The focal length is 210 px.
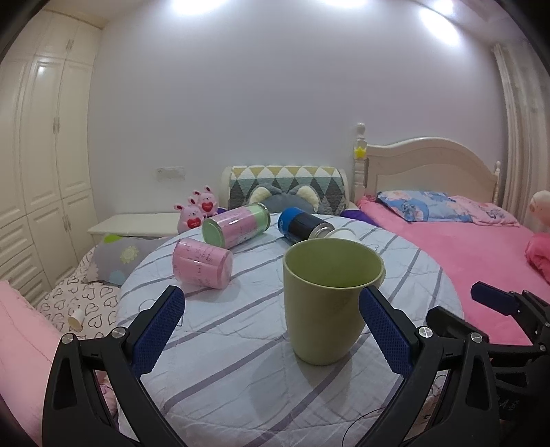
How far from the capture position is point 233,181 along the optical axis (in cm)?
117.7

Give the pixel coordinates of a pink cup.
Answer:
(203, 263)

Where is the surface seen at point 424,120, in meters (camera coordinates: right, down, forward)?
(1.120, -0.763, 1.094)

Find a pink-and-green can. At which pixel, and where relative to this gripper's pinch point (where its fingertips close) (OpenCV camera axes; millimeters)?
[237,224], offset (-59, -38, 248)

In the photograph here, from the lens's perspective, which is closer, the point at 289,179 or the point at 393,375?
the point at 393,375

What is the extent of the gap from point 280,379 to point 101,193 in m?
2.012

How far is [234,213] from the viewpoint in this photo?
39.2 cm

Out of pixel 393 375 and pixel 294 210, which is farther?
pixel 294 210

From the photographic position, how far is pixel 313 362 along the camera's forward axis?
15.7 cm

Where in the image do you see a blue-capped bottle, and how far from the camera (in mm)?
(303,225), 364 mm

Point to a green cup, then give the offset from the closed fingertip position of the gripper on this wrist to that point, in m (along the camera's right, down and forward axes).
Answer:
(327, 303), offset (0.036, 0.013, -0.007)

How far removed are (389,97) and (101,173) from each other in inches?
91.38

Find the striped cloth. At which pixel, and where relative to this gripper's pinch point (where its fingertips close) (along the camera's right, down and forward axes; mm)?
(241,361), offset (-27, 89, 33)

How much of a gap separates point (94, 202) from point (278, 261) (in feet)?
6.587

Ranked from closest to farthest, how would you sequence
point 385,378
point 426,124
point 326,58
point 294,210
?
point 385,378 → point 294,210 → point 326,58 → point 426,124

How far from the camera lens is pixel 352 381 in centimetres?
13.6

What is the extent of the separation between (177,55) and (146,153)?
30.05 inches

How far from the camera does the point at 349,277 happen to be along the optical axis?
0.580ft

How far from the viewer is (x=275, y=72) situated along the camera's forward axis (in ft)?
3.517

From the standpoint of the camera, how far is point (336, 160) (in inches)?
49.63

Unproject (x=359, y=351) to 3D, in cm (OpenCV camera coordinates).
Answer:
(8.7, 12.3, 16.8)

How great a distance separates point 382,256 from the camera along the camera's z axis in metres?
0.345
